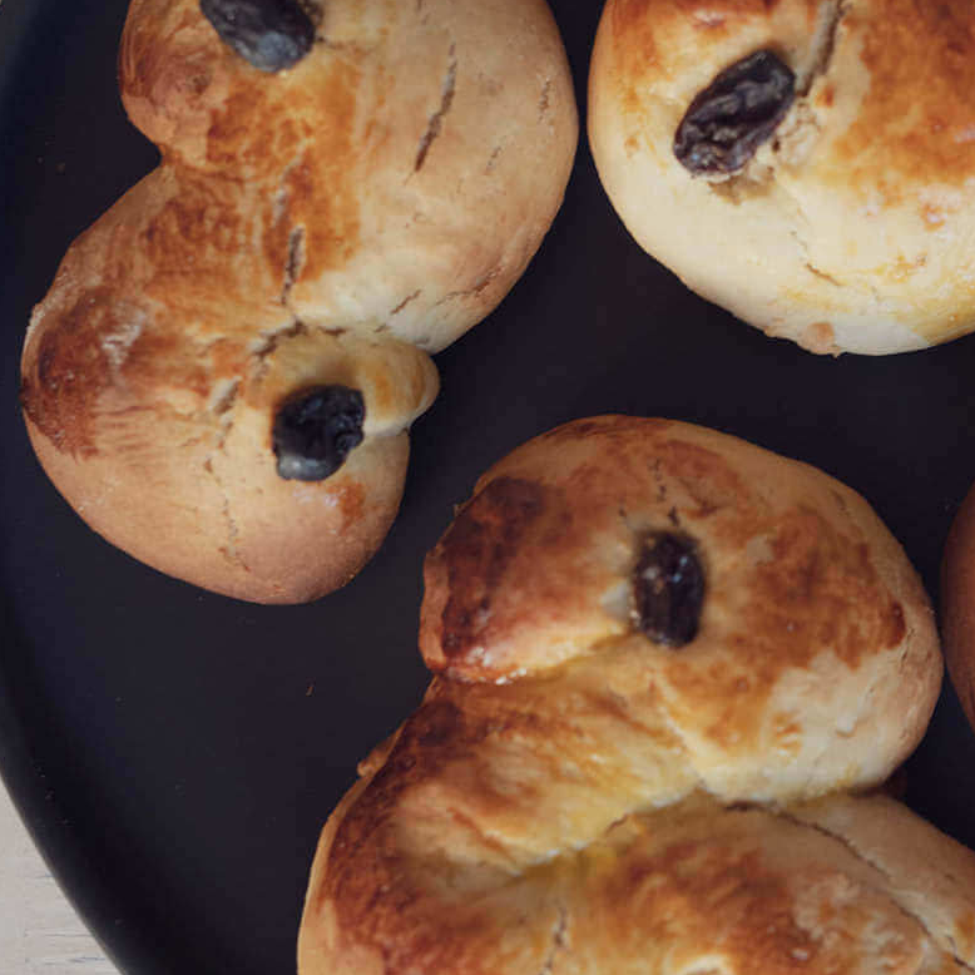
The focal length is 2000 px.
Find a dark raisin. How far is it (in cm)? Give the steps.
Position in the image: (736, 113)
Edges: (683, 167), (785, 62)
Span in the image = sqrt((785 - 683)^2 + (167 - 62)^2) = 146 px
True span: about 1.8 cm
Depth = focal length * true span / span in the image = 2000 * 1.8 / 146 = 24.7 cm
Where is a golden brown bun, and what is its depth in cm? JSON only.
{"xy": [296, 223], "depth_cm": 25.8}
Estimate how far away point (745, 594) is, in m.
0.247
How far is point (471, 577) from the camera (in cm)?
25.1
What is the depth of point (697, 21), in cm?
24.8
